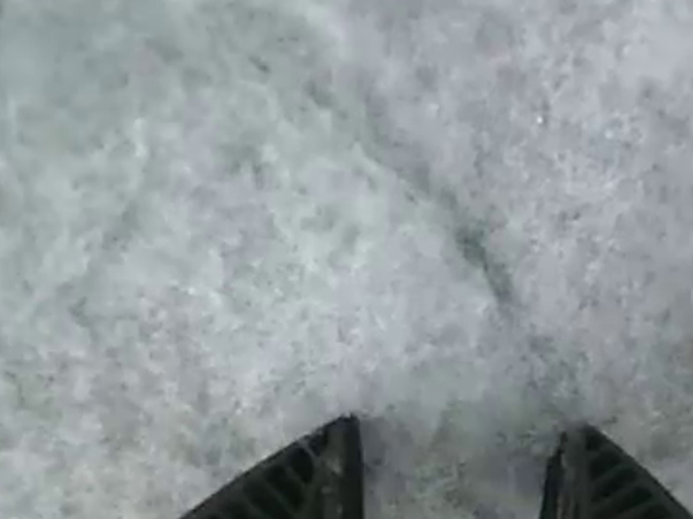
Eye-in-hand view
Along the viewing direction, how far away is pixel 318,123?
(A) 210 millimetres (B) 113 millimetres
(B) 113 millimetres
Pixel 528,287 is how far from the camera?
(A) 69 millimetres (B) 118 millimetres
(B) 118 millimetres
What depth would a depth sensor at the camera report for pixel 434,25?
(A) 305 millimetres (B) 185 millimetres (C) 112 millimetres
(C) 112 millimetres
Distance of pixel 582,508 from the lens?
(A) 105 millimetres (B) 61 millimetres (C) 181 millimetres
(A) 105 millimetres
From this vantage point, how far off is pixel 434,306?
(A) 118 millimetres (B) 55 millimetres
(A) 118 millimetres
